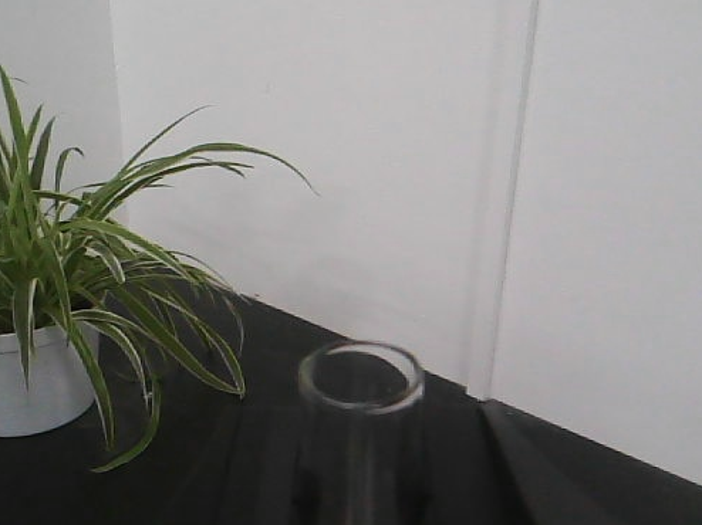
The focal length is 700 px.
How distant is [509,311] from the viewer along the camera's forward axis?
809mm

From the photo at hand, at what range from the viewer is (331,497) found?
99 mm

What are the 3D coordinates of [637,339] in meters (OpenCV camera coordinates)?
(0.293, 0.080, 0.719)

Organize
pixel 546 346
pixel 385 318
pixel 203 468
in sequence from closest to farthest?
pixel 203 468
pixel 546 346
pixel 385 318

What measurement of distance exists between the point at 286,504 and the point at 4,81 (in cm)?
83.5

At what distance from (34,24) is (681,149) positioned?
916 millimetres

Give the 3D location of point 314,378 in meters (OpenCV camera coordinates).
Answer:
(-0.006, 0.018, 0.107)

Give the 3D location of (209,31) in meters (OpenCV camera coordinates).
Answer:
(-0.202, -0.329, 1.010)

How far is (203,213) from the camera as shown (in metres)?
1.131

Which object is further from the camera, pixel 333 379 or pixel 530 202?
pixel 530 202

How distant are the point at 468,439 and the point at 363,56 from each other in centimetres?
78.7

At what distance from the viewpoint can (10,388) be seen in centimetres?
71.3

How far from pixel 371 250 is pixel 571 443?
339 millimetres

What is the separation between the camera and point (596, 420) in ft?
2.543

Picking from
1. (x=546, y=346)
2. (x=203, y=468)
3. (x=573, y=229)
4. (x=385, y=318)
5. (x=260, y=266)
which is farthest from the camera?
(x=260, y=266)

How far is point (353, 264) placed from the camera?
94.8cm

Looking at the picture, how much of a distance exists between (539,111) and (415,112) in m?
0.153

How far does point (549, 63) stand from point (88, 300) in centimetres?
52.0

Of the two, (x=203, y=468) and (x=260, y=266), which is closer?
(x=203, y=468)

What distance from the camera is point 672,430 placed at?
0.721m

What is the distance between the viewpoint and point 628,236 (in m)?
0.697

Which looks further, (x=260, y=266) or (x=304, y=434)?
(x=260, y=266)

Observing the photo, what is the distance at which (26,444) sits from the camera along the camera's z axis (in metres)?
0.730
